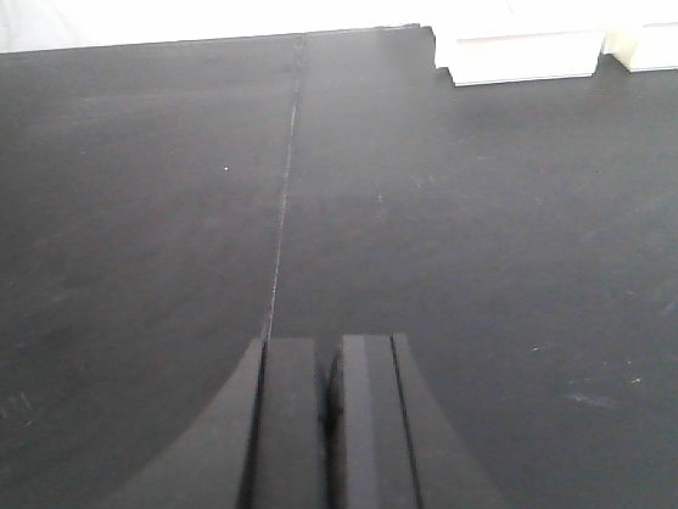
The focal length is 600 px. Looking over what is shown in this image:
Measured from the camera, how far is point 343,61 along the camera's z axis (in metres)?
0.645

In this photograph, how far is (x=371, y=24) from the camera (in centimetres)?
73.7

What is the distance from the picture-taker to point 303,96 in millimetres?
577

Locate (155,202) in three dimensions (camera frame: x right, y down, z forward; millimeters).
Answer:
(-136, -38, 441)

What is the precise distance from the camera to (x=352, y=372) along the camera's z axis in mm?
99

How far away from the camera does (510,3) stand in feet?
2.351

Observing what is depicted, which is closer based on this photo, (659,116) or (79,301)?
(79,301)

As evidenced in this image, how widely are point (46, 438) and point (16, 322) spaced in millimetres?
95

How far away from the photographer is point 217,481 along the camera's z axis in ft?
0.243

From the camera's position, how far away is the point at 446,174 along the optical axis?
17.51 inches

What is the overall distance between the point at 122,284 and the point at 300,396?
0.988ft

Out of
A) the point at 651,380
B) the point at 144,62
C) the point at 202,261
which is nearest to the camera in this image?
the point at 651,380

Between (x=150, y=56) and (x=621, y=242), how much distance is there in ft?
1.846

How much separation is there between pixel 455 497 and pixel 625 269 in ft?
1.029

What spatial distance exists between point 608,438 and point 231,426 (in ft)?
0.744

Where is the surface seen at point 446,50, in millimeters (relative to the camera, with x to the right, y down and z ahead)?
(105, -201, 586)

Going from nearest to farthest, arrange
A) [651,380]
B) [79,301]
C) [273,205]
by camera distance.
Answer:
1. [651,380]
2. [79,301]
3. [273,205]

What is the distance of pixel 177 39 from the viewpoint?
74.2 cm

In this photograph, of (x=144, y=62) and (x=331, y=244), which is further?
(x=144, y=62)

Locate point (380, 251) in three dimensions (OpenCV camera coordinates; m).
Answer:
(0.026, -0.002, 0.377)

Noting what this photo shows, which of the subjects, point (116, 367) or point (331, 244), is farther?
point (331, 244)

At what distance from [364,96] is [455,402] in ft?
1.177

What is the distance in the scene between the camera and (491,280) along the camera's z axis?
348 millimetres
